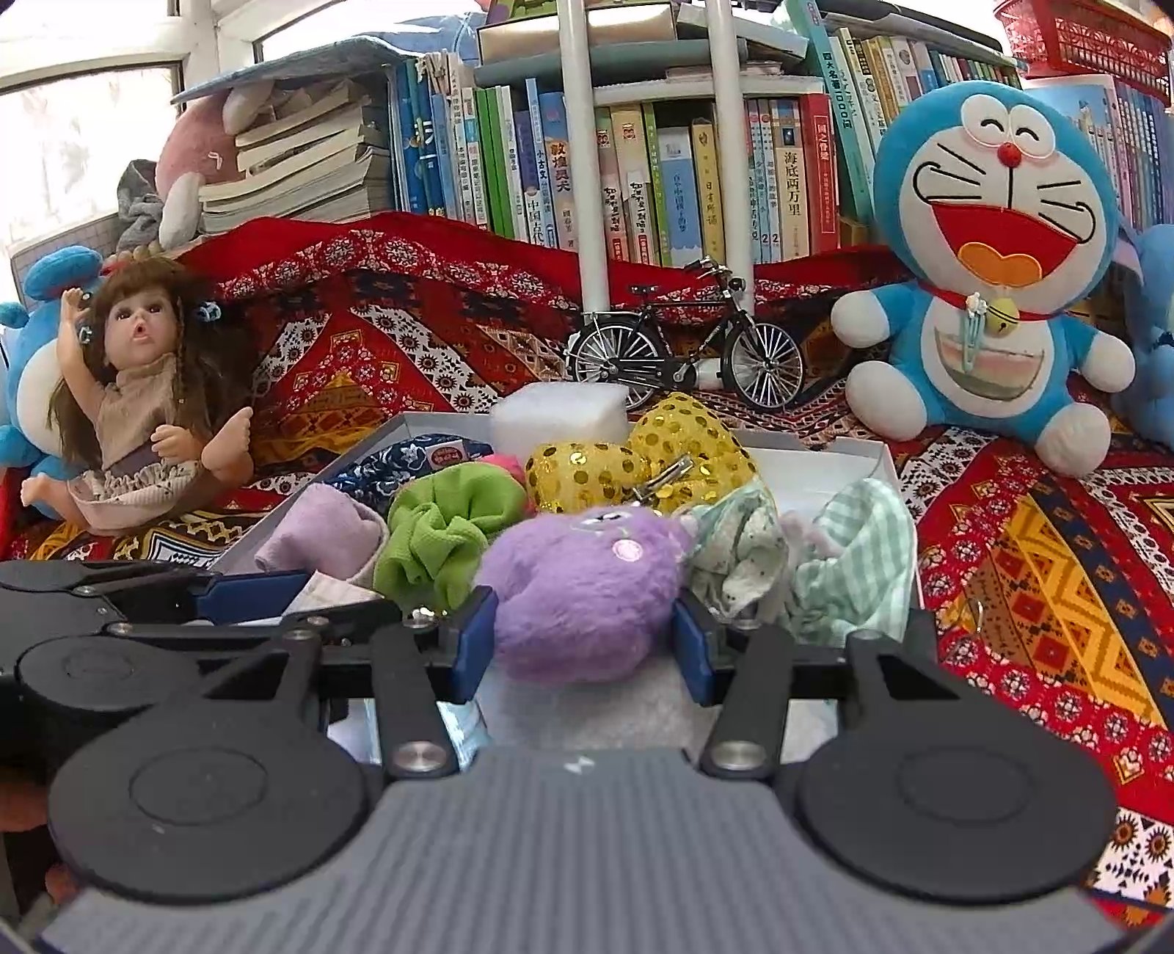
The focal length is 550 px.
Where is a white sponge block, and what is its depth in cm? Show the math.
Location: (544, 412)
Edges: (490, 430), (625, 402)
Span in the image = √((625 - 490)² + (430 - 402)²) = 138 px
Physical span ≈ 6.9 cm
Distance from the camera = focal length × physical span / span in the image = 550 × 6.9 / 138 = 27.5 cm
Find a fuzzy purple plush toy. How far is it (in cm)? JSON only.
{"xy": [585, 588], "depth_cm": 12.4}
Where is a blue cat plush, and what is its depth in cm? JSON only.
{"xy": [996, 200], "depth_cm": 20.9}
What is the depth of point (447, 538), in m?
0.197
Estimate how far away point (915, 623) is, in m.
0.150
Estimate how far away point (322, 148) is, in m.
0.346
